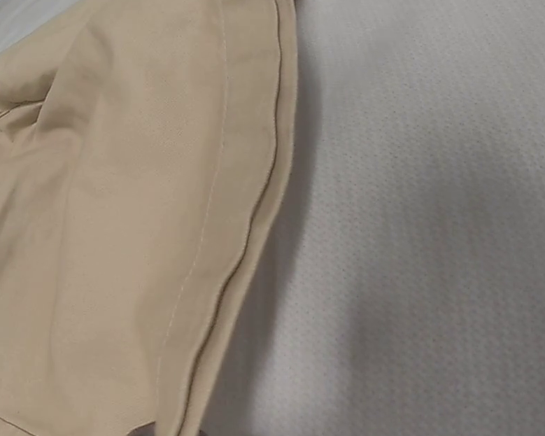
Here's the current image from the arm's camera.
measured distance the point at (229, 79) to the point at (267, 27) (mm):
22
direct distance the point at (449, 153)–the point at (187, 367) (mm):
96
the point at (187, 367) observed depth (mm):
84
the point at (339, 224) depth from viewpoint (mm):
112
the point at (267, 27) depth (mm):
111
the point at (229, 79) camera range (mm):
109
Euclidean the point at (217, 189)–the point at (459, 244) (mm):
68
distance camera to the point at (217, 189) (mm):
102
